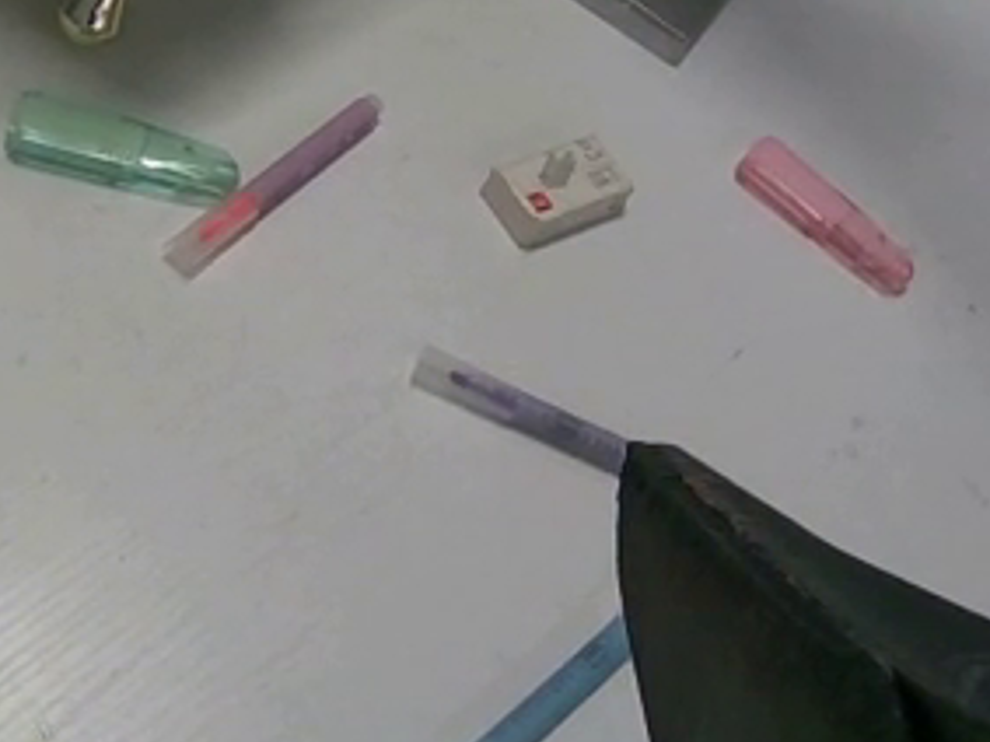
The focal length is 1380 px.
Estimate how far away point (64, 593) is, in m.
0.411
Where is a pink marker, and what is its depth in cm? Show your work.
Location: (781, 180)
Edges: (751, 155), (909, 281)
Size in the image = sqrt((909 - 751)^2 + (281 - 155)^2) = 202 px
True size: about 8.4 cm
Distance from the camera = focal length * true size / size in the image = 1380 * 8.4 / 202 = 57.4 cm
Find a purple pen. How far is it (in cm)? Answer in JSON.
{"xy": [222, 232], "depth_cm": 49.6}
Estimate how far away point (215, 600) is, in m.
0.422
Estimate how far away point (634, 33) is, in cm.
62.5
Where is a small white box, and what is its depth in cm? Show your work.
Location: (561, 190)
Edges: (543, 151), (574, 233)
Size in the image = sqrt((574 - 543)^2 + (233 - 151)^2) = 88 px
True size: about 3.4 cm
Distance from the camera = focal length * true size / size in the image = 1380 * 3.4 / 88 = 53.3 cm
